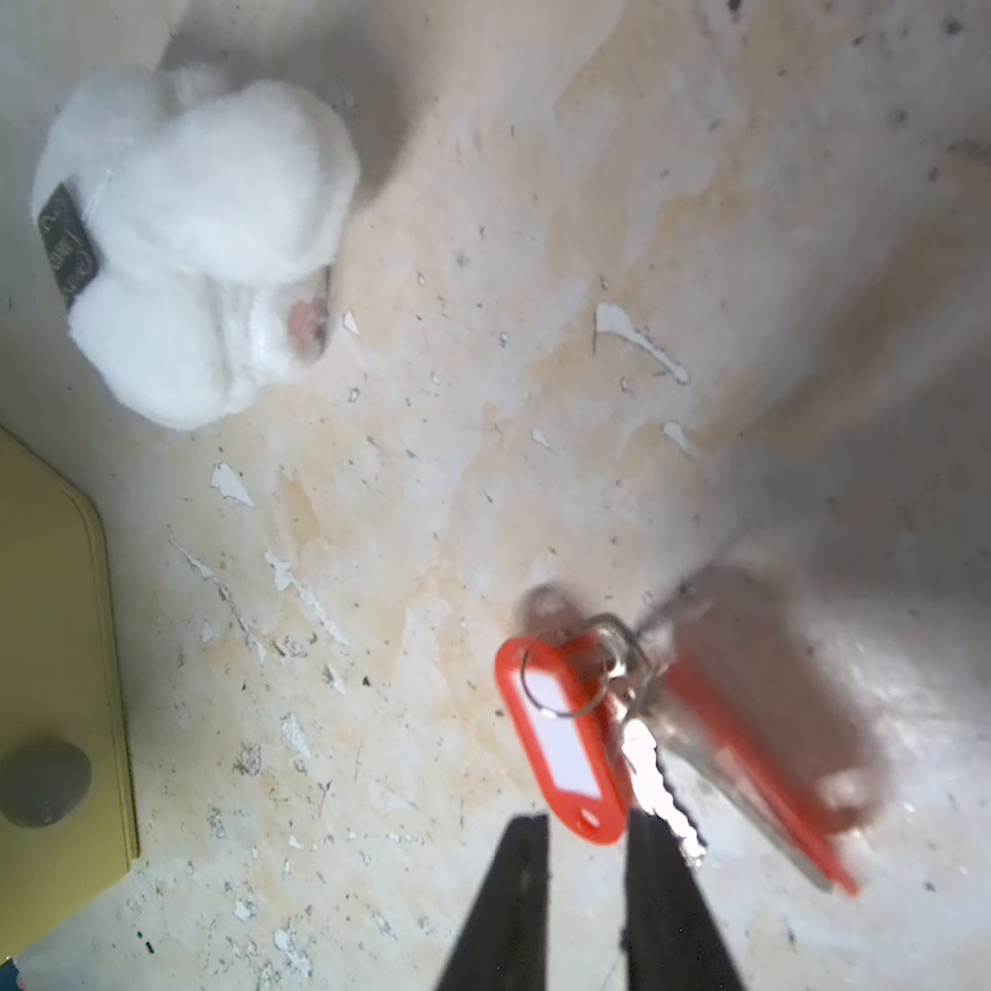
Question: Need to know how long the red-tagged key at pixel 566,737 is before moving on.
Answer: 1.8 in

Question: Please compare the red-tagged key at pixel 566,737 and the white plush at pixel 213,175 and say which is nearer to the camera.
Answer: the white plush

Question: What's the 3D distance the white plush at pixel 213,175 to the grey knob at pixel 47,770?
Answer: 9.8 in

